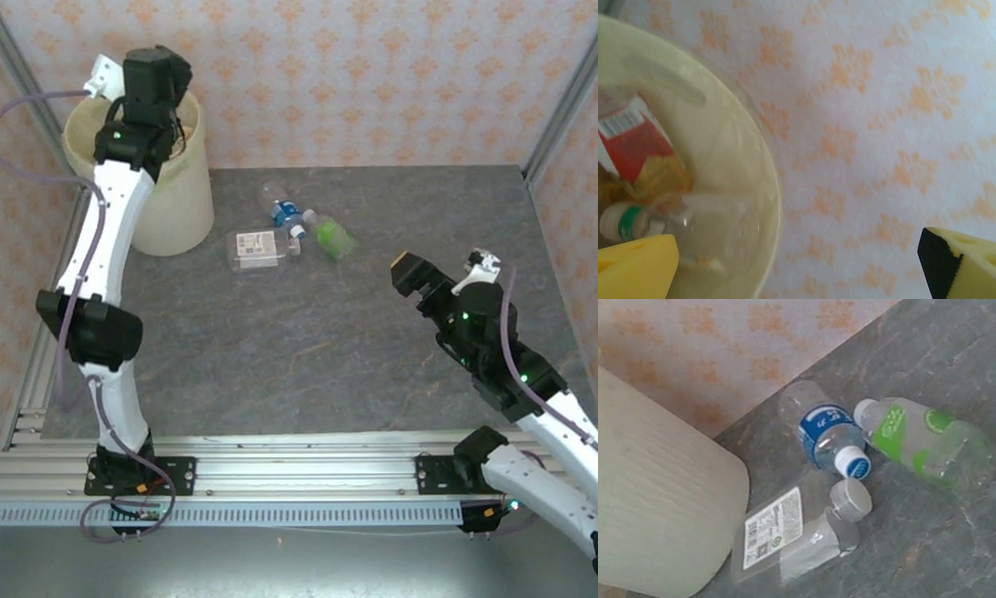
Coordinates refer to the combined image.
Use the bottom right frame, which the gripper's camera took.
**between the green-label bottle near x=925, y=441 and the blue-label bottle near x=821, y=428 which is further from camera**
the blue-label bottle

**need width of the green-label bottle near x=925, y=441**
roughly 5 cm

**Can you tell how far the flat bottle near x=797, y=538 is from the camera?**
roughly 48 cm

